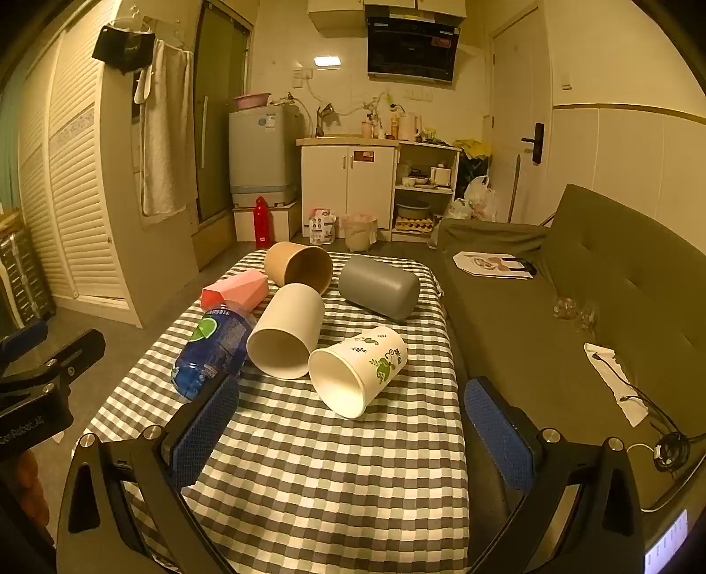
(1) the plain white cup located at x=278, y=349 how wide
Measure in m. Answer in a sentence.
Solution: The span of the plain white cup located at x=278, y=349 from edge to edge is 0.06 m.
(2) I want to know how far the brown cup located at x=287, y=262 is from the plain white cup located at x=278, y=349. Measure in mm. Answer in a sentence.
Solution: In the real scene, the brown cup located at x=287, y=262 and the plain white cup located at x=278, y=349 are separated by 137 mm, point to point.
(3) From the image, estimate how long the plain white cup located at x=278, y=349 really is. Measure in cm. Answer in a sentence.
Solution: The maximum extent of the plain white cup located at x=278, y=349 is roughly 11 cm.
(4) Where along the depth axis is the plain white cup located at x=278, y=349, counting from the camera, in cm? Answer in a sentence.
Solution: The plain white cup located at x=278, y=349 is at a depth of 29 cm.
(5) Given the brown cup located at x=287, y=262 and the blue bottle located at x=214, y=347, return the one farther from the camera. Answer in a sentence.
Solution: Of the brown cup located at x=287, y=262 and the blue bottle located at x=214, y=347, the one farther from the camera is the brown cup.
